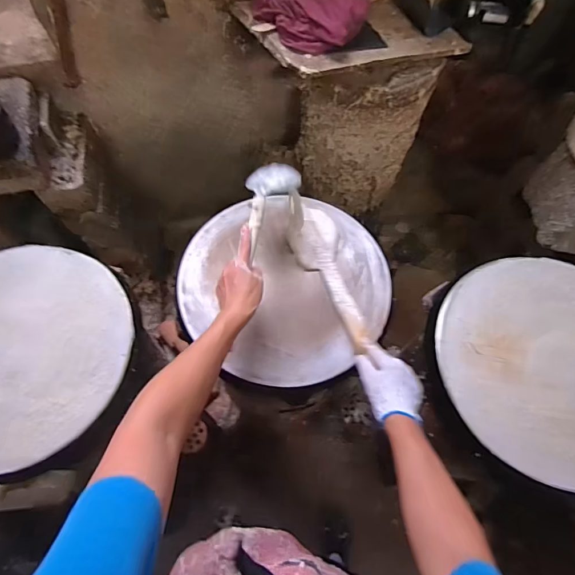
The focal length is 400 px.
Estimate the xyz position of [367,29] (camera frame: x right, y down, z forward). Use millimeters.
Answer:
(161, -526, 803)

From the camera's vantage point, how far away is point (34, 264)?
753 millimetres

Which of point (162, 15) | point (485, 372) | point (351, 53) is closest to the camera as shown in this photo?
point (485, 372)

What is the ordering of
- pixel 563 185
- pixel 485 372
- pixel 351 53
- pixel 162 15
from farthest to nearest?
pixel 563 185 > pixel 162 15 > pixel 351 53 > pixel 485 372

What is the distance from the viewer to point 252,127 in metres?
1.201

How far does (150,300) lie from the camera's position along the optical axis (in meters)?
1.308

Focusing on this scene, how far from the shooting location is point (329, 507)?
4.309 ft

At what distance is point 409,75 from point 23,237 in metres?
1.111

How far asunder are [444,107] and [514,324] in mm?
1264

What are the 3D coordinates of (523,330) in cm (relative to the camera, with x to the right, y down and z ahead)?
(41.8, 7.5, 72.0)

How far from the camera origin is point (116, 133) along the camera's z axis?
1112mm

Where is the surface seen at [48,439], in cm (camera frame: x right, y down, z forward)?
(-36.9, 23.3, 61.3)

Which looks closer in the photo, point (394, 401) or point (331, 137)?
point (394, 401)

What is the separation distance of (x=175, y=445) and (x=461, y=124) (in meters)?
1.699

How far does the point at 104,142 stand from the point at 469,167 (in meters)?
1.358

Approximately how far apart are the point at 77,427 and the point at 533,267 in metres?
0.852

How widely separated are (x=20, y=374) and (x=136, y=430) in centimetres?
39.5

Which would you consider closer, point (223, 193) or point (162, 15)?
point (162, 15)

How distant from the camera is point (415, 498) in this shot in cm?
49.3

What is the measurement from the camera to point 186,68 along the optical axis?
0.999 metres

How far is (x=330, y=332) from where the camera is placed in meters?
0.721

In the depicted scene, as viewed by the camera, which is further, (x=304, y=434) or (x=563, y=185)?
(x=304, y=434)

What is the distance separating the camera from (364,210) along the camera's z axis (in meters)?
1.146
